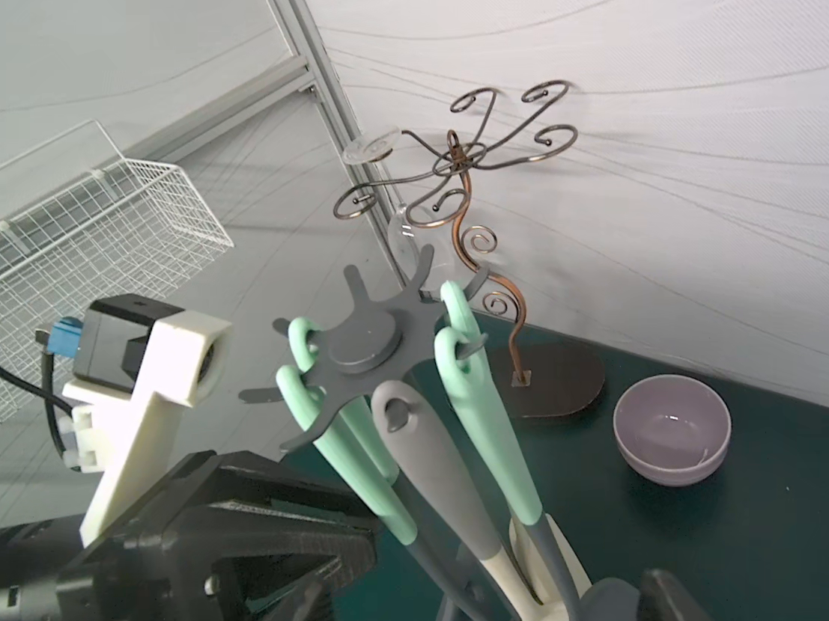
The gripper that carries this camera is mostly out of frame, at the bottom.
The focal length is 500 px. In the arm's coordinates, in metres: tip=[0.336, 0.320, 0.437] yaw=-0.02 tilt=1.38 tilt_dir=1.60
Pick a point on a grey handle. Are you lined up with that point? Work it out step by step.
Grey handle: at (436, 470)
Spot straight below the gripper: below the image
Error right in the image: about -0.034 m
Error up in the image: about 0.075 m
Image right, in the arm's axes = (cos(yaw), sin(yaw)) = (cos(-0.02), sin(-0.02)) = (1.000, -0.020)
Image up, in the arm's axes = (-sin(yaw), cos(yaw)) = (0.020, 1.000)
Move = error right * image right + error up * image up = -0.034 * (1.000, -0.020) + 0.075 * (0.020, 1.000) = (-0.033, 0.076) m
New position = tip + move = (0.336, 0.320) + (-0.033, 0.076) = (0.303, 0.396) m
Distance to move = sqrt((-0.033)^2 + 0.076^2) = 0.083 m
Lined up (within 0.02 m)? 0.083 >= 0.02, so no
